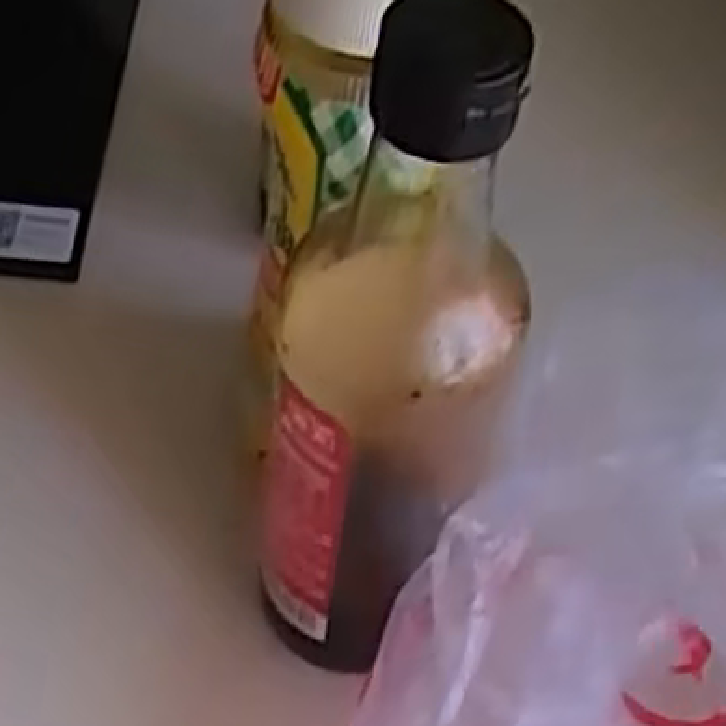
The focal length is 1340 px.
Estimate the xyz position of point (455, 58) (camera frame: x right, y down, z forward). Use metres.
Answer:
(0.018, -0.061, 0.278)

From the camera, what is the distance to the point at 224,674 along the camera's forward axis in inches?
18.51

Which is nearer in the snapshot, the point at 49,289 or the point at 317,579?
the point at 317,579

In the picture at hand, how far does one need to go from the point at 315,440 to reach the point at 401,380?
3.5cm

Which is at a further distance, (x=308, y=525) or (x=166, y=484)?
(x=166, y=484)

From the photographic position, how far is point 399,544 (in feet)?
1.340

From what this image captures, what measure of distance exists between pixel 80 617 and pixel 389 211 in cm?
22.5

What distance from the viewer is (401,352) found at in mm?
313

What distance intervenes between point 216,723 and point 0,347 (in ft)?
0.593

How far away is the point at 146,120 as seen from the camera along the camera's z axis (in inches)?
24.09

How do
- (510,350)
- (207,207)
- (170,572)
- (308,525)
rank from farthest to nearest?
(207,207) → (170,572) → (308,525) → (510,350)

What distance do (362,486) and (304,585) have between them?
3.5 centimetres

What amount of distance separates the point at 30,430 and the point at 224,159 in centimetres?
14.2

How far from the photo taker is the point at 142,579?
0.504m

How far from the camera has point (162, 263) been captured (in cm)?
56.0

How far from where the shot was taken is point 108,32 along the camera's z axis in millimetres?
826

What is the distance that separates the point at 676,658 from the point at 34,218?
11.77 inches

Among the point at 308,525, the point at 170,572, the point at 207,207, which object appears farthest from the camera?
the point at 207,207

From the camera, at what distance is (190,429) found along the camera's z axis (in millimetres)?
527

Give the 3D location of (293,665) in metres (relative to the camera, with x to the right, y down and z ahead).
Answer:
(-0.024, 0.103, 0.449)

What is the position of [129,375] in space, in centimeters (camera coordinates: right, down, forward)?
(-9.4, 0.5, 53.5)

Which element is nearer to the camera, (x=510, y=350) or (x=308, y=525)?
(x=510, y=350)

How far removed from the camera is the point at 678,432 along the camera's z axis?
483 mm
